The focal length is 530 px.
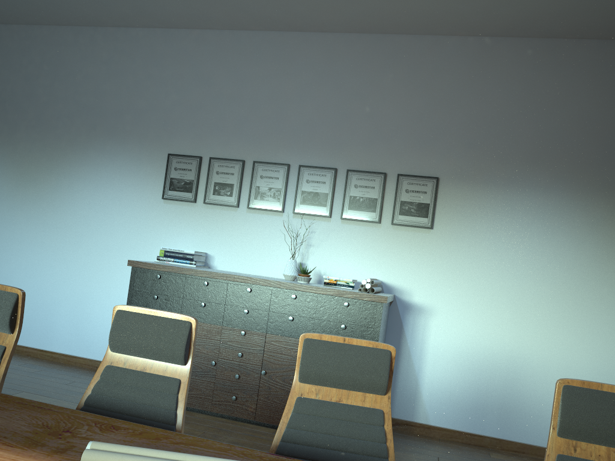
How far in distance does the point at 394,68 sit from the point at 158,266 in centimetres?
290

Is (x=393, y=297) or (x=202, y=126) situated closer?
(x=393, y=297)

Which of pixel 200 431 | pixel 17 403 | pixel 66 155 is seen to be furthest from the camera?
pixel 66 155

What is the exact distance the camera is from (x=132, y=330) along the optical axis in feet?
7.37

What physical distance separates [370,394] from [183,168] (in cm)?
400

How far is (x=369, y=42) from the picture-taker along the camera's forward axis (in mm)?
5176

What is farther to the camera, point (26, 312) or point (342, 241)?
point (26, 312)

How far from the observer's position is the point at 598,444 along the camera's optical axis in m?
1.82

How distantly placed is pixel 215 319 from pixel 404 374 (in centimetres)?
182

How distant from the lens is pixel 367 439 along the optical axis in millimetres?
2072

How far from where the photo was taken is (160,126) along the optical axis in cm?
565

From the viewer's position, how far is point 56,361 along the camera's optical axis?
576 centimetres

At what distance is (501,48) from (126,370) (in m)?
4.38

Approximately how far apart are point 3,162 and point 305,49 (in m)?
3.67

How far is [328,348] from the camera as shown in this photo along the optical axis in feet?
7.09

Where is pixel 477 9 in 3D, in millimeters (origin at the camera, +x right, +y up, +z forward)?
(1423, 2062, 4462)

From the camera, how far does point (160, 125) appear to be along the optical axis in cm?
565

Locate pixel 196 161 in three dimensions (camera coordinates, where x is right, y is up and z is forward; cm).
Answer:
(-115, 97, 551)

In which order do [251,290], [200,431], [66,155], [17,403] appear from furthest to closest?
1. [66,155]
2. [251,290]
3. [200,431]
4. [17,403]

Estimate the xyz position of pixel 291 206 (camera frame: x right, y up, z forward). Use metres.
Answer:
(-0.16, 0.48, 5.27)

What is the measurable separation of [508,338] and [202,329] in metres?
2.71

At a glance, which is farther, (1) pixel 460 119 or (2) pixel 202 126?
(2) pixel 202 126

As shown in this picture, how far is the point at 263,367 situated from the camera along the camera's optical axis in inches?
177
